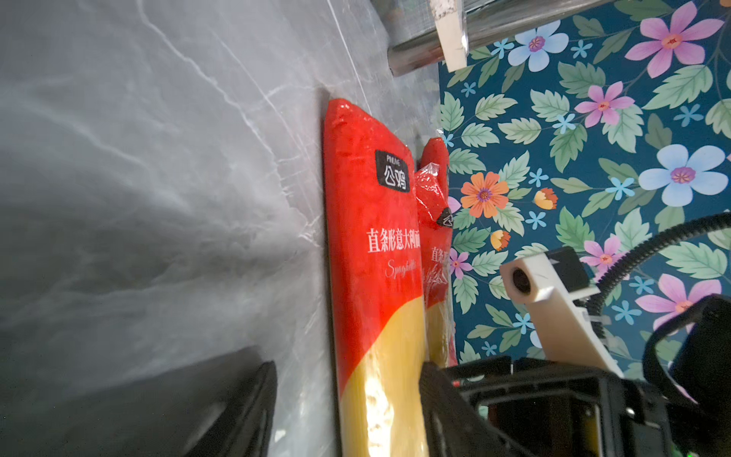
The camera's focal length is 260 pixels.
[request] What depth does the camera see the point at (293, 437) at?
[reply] 4.2 inches
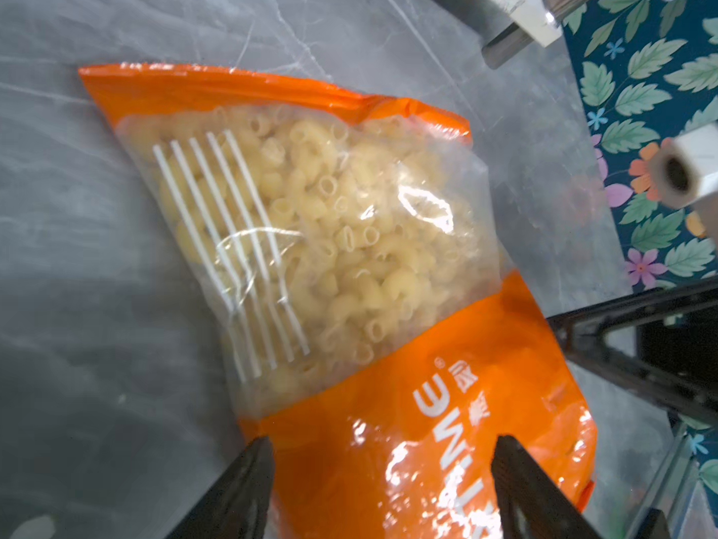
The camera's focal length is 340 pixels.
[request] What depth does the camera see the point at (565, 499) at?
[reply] 2.6 inches
